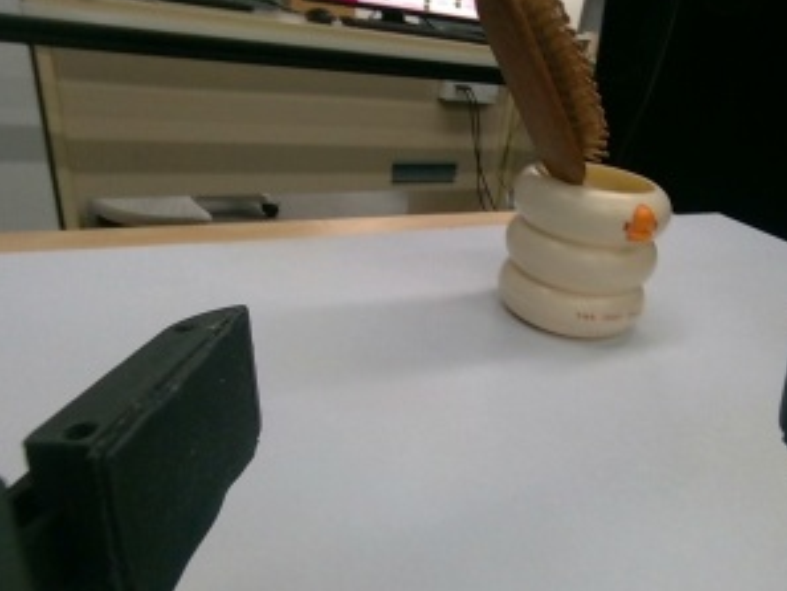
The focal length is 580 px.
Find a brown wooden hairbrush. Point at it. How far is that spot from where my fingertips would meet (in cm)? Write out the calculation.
Where the fingertips would meet: pixel (509, 326), depth ~ 11.2 cm
Brown wooden hairbrush: pixel (544, 70), depth ~ 30.6 cm
Ahead = object depth - fingertip depth = 30.6 - 11.2 = 19.4 cm
Right of the fingertips ~ 3.7 cm
Down from the fingertips ~ -12.6 cm
Straight-line distance = sqrt(ahead**2 + right**2 + down**2) = sqrt(19.4**2 + 3.7**2 + (-12.6)**2) = 23.4 cm
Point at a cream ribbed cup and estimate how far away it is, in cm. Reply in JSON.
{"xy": [578, 258], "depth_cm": 35.1}
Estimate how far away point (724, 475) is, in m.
0.272
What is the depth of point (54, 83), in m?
1.183
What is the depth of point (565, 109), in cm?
32.3
